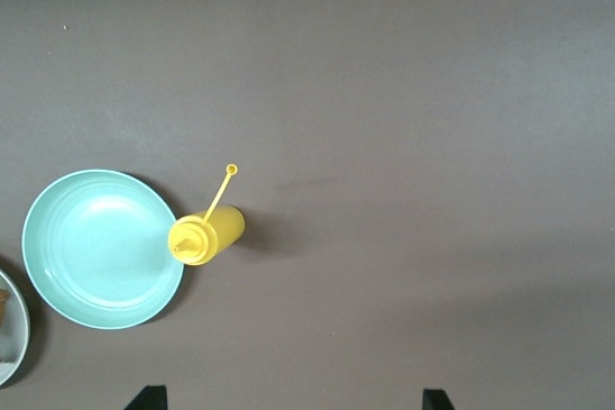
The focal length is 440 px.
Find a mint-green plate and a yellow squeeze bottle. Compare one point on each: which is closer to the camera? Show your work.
Mint-green plate: pixel (101, 263), depth ≈ 55.0 cm
Yellow squeeze bottle: pixel (201, 235), depth ≈ 39.8 cm
Depths: 39.8 < 55.0
Closer: yellow squeeze bottle
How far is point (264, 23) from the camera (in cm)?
51.1
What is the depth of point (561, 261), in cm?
55.5
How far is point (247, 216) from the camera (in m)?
0.55
